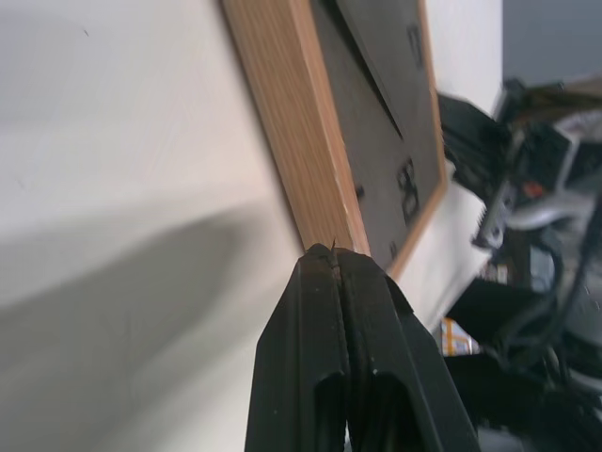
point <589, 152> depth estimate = 7.3 in
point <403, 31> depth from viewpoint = 6.2 in
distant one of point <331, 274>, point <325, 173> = point <325, 173>
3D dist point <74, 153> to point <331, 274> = 2.4 in
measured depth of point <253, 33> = 4.1 in
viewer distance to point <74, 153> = 3.0 in
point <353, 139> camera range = 4.9 in
